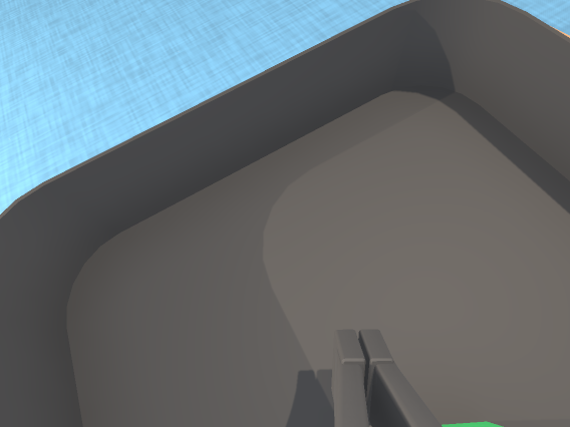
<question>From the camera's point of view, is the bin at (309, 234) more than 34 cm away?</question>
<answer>Nope</answer>
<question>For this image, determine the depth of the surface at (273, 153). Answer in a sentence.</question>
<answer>Its depth is about 21.2 cm.</answer>
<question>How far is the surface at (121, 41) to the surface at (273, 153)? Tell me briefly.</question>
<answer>roughly 20.5 cm</answer>
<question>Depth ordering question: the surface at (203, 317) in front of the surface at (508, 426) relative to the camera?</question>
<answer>Nope</answer>
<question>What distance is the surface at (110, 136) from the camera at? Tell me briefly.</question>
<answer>Close to 25.1 cm.</answer>
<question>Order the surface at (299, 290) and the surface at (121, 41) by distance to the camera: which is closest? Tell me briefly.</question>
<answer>Going with the surface at (299, 290).</answer>
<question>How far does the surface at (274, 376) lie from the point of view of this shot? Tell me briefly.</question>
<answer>15.5 cm, roughly.</answer>
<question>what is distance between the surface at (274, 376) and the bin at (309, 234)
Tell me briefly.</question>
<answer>About 7.3 cm apart.</answer>
